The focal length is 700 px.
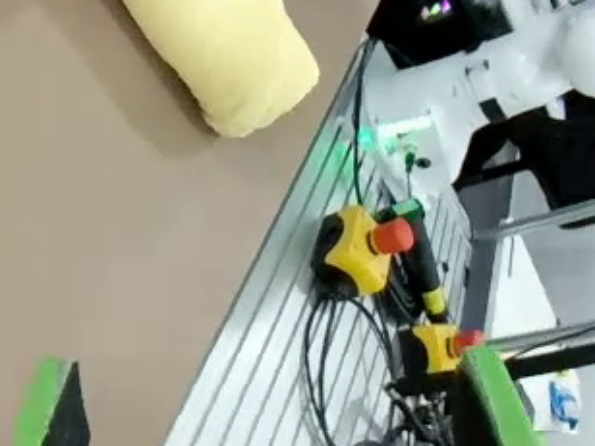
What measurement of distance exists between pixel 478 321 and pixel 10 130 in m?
0.936

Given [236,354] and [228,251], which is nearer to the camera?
[228,251]

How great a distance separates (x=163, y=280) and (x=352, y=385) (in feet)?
1.510

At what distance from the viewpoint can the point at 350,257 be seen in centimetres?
76.9

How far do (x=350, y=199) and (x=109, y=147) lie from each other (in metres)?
0.556

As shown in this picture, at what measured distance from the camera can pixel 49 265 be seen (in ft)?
1.071

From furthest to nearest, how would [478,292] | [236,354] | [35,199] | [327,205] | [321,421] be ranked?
[478,292] → [327,205] → [321,421] → [236,354] → [35,199]

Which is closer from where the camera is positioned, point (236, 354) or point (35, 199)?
point (35, 199)

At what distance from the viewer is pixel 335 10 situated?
2.164ft

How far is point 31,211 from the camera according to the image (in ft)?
1.064

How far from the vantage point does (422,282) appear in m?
0.931

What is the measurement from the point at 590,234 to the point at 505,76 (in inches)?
80.76

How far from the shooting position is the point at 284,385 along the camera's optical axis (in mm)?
697

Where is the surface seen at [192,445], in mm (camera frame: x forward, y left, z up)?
(567, 87, -188)

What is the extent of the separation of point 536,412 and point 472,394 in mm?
1196

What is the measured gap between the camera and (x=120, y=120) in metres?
0.389

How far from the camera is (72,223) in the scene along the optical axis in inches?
13.55

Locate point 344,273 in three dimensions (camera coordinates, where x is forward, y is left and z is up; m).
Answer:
(0.777, -0.053, -0.056)

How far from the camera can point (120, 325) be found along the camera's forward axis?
0.356 meters

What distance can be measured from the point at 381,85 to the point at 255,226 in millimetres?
581

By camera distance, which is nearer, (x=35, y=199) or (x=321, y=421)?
(x=35, y=199)

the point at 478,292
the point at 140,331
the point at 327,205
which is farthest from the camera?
the point at 478,292

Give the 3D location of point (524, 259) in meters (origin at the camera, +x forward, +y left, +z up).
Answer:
(1.354, -0.454, -0.077)
